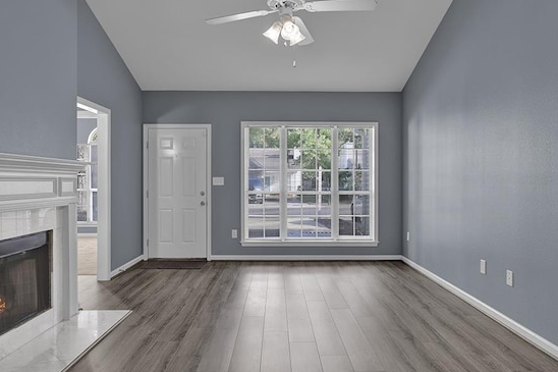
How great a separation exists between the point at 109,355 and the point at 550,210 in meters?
3.10

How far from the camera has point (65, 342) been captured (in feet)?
9.80

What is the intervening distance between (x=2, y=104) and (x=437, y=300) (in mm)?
3915

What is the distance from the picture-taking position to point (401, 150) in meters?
6.21

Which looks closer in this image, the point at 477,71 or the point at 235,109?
the point at 477,71

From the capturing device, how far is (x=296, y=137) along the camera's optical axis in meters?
6.33

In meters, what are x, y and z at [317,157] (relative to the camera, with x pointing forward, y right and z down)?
(6.35, 0.56, -0.42)

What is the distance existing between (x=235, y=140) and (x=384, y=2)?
2.71 metres

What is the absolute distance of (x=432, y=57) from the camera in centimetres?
509

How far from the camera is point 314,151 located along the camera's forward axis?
6340 millimetres

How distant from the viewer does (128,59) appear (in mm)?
5492

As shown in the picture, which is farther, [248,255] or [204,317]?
[248,255]

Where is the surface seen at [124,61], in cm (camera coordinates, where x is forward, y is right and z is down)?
(552, -196, -158)

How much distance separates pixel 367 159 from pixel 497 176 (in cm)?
284

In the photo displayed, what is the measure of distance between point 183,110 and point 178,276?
2425 millimetres

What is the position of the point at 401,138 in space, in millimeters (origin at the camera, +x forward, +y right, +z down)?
(6222, 1778, -692)

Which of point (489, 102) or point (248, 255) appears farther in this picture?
point (248, 255)

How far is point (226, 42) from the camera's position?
523 cm

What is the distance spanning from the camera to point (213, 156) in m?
6.23

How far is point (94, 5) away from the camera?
4600 millimetres

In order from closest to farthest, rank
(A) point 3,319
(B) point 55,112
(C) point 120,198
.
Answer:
(A) point 3,319
(B) point 55,112
(C) point 120,198

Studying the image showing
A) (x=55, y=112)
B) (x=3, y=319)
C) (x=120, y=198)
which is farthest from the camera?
(x=120, y=198)

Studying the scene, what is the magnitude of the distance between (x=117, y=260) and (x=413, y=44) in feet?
14.7
